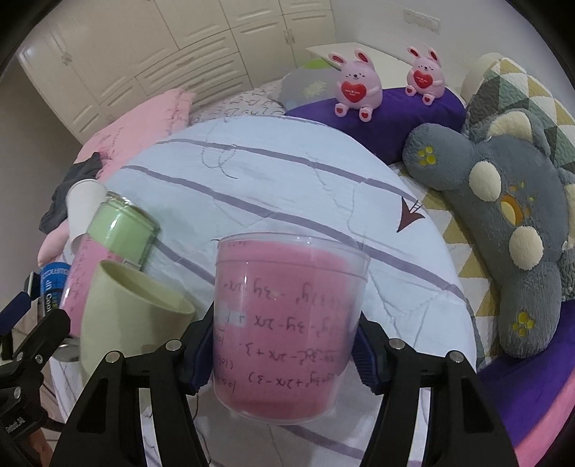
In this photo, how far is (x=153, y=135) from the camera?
72.2 cm

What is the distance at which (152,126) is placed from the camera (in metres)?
0.758

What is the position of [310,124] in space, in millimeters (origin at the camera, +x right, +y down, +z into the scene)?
(29, -134, 217)

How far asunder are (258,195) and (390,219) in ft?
0.359

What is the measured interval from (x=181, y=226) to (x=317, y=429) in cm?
19.9

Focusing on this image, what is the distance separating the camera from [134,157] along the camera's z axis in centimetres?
28.9

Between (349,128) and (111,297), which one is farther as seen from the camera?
(349,128)

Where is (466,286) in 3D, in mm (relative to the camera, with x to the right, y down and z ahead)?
(431, 95, 386)

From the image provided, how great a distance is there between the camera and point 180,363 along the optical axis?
0.066m

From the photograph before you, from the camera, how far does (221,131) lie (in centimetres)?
24.7

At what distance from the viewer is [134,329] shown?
0.317 ft

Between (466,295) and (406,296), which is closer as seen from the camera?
(406,296)

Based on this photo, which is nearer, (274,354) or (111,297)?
(274,354)

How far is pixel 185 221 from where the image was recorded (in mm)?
194

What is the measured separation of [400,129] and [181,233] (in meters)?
0.543

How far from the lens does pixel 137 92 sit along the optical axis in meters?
1.125

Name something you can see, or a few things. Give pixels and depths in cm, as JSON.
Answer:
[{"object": "round table", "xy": [288, 172], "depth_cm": 18.9}, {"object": "purple cushion", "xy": [388, 115], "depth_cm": 41.7}]

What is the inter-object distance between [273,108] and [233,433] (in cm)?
119.4
